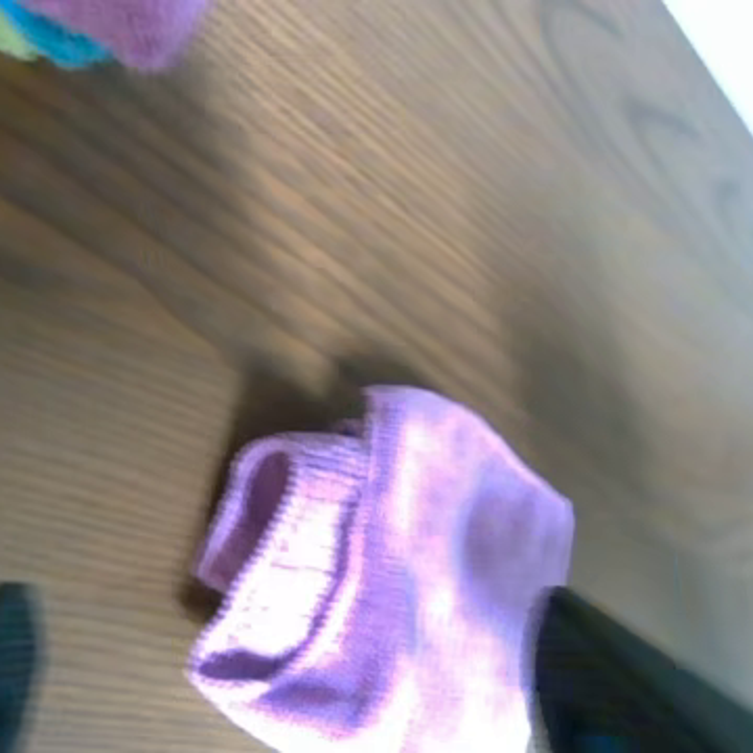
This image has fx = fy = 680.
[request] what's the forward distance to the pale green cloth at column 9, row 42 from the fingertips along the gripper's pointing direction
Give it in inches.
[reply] 5.2in.
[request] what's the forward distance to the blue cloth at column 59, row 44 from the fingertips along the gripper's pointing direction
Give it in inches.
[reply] 4.9in.
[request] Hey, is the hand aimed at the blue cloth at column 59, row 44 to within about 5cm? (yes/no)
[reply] No.
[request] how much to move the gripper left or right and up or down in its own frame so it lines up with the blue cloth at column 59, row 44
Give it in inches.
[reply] Left: 2.2in, up: 2.9in.
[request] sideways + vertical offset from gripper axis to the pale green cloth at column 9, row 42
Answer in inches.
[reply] Left: 2.8in, up: 2.9in.
